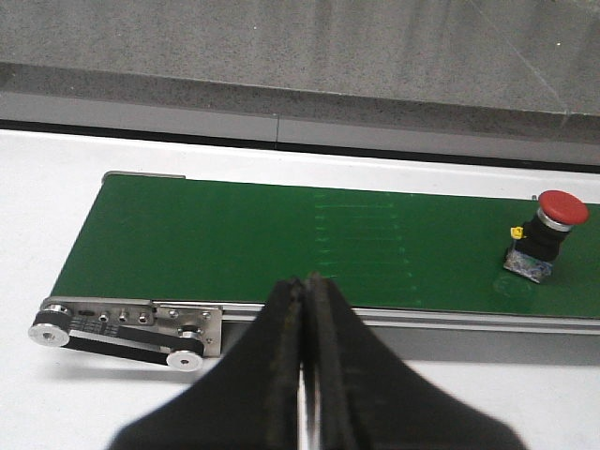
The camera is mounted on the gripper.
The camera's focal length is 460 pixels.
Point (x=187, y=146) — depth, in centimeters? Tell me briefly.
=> Looking through the camera, point (x=187, y=146) is about 62.2 cm away.
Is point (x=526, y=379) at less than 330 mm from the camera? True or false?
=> false
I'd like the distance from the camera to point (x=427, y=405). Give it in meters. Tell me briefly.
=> Point (x=427, y=405) appears at a camera distance of 0.061 m.
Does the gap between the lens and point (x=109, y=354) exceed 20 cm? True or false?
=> true
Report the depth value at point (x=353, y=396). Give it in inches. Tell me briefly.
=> Measured from the camera, point (x=353, y=396) is 2.5 in away.
